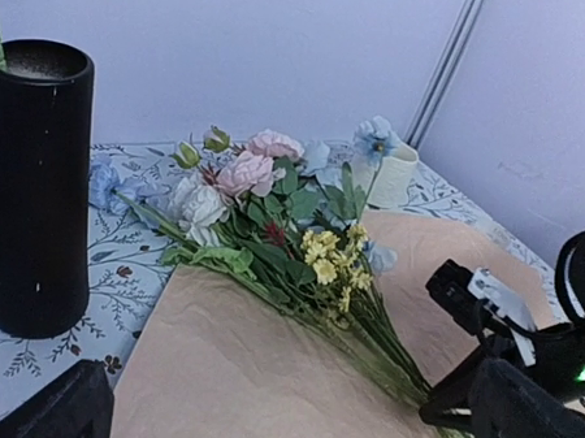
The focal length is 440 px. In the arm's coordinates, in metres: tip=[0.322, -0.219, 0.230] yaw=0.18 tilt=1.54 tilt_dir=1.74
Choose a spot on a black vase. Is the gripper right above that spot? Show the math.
Black vase: at (31, 120)
Going straight down, the gripper lands: below the image
Offset right in the image: about -0.137 m
Offset up in the image: about 0.139 m
Image right, in the arm's axes = (cos(yaw), sin(yaw)) = (cos(0.18), sin(0.18)) = (0.984, 0.179)
Image up, in the arm's axes = (-sin(yaw), cos(yaw)) = (-0.179, 0.984)
Move = offset right * image right + offset up * image up = -0.137 * (0.984, 0.179) + 0.139 * (-0.179, 0.984) = (-0.160, 0.112) m
Goal = tip + move = (0.322, -0.219) + (-0.160, 0.112) = (0.162, -0.107) m
Length of the move = sqrt((-0.160)^2 + 0.112^2) = 0.195 m
Lined up (within 0.02 m)? 0.195 >= 0.02, so no
